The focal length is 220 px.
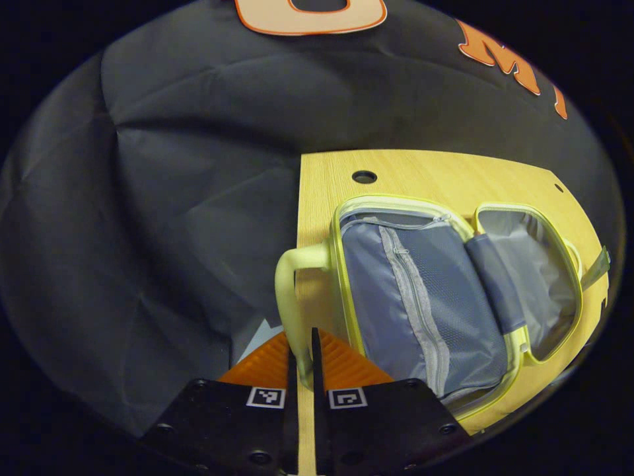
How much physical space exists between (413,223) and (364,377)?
0.17 metres

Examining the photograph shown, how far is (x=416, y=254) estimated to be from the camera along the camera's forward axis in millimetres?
182

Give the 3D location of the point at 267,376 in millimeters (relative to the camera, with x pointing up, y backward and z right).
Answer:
(-78, -82, -24)

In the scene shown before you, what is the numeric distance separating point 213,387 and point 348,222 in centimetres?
18.3

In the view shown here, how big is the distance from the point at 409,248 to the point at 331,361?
135 mm

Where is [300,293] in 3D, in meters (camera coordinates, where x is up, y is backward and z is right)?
(-0.057, -0.187, -0.015)

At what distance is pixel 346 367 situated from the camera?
3.62 inches

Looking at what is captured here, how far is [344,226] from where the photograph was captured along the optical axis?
20.1 centimetres

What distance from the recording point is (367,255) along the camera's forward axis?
7.21 inches

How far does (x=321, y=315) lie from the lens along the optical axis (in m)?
0.17

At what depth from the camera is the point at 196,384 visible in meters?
0.06

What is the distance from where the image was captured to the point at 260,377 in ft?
0.26

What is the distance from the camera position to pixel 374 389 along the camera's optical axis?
65mm

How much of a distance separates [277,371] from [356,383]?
0.04 meters

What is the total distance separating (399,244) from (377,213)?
0.04 metres

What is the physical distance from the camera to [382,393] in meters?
0.06

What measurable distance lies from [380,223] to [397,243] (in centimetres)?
2.8

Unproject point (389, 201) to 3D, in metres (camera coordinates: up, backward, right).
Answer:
(0.044, -0.210, 0.077)
